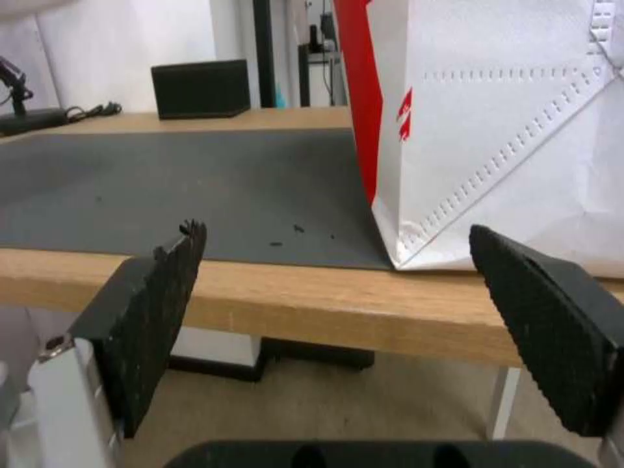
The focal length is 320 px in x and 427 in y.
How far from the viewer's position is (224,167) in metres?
0.475

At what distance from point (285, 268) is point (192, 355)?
3.870 feet

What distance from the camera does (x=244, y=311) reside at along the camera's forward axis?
0.816ft

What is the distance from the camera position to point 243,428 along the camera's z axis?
1.111 metres

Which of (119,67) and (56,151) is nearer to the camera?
(56,151)

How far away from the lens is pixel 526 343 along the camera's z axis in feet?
0.307

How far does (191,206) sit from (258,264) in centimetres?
14.4

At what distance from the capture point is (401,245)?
23.8cm

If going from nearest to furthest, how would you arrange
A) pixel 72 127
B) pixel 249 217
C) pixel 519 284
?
pixel 519 284 < pixel 249 217 < pixel 72 127

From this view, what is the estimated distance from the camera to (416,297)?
234 mm

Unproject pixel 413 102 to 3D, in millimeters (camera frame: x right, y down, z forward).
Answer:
(67, -66, 208)

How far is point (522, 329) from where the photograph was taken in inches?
3.74

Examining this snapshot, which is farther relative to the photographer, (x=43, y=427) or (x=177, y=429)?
(x=177, y=429)

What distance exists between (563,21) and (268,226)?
0.250m

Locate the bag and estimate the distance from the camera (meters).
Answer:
(507,129), 0.202 meters

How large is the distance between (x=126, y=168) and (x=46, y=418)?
0.510m

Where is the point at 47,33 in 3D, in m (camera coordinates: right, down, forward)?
(-0.781, -0.448, 0.931)

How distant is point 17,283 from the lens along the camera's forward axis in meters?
0.294
